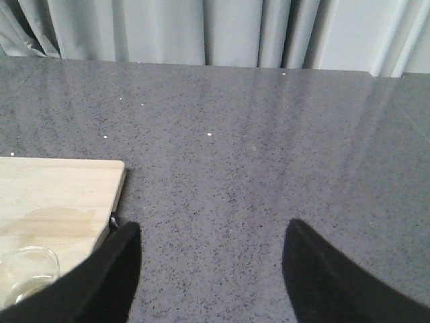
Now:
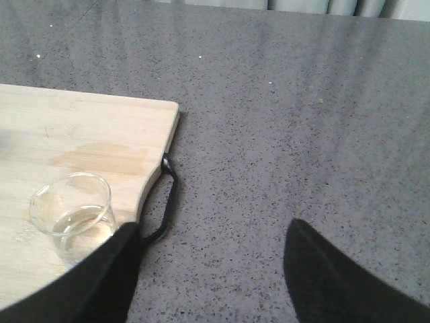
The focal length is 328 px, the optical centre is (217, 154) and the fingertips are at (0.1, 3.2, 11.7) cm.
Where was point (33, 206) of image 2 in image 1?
out of view
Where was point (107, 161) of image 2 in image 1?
[56, 225]
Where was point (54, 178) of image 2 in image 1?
[3, 249]
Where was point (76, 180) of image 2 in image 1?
[25, 253]
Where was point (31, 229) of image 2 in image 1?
out of view
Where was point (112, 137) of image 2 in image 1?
[60, 201]
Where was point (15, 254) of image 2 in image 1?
out of view
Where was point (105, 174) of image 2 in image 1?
[55, 239]
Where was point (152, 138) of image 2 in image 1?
[100, 199]
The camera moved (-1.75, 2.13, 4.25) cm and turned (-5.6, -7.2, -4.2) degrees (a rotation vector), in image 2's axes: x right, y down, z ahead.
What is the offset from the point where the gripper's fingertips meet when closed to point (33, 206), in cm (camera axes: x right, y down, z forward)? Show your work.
Same point in image 1: out of view, so can't triangulate
Estimated depth ≈ 21.4 cm
Right of the camera ≈ -11.8 cm
Down from the camera ≈ 3.4 cm
Offset = (right, down, depth) − fingertips = (-11.8, 3.4, 21.4) − (0.1, 3.2, 11.7) = (-11.9, 0.2, 9.7) cm
Between the fingers? no
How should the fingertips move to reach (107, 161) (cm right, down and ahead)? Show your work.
Same point in image 1: (56, 225)
Lens distortion: small
With the camera's turn undone = (56, 225) rotated by (5.6, 7.2, 4.2) degrees = (103, 180)
Disparity in y = 180 − 161 = 19 px
Pixels from centre = 180 − 154 = 26 px
Depth = (focal length × move down − pixels from centre × move ahead) ÷ disparity = (328 × 2.13 − 26 × 4.25) ÷ 19 = (698.64 − 110.5) ÷ 19 = 588.14 ÷ 19 = 31.0 cm
Right of the camera = (x − centre x) × depth ÷ focal length = (107 − 217) × 31.0 ÷ 328 = -10.4 cm
Down from the camera = (y − centre y) × depth ÷ focal length = (161 − 154) × 31.0 ÷ 328 = 0.7 cm
Offset = (right, down, depth) − fingertips = (-10.4, 0.7, 31.0) − (0.1, 3.2, 11.7) = (-10.5, -2.5, 19.3) cm
Between the fingers? no
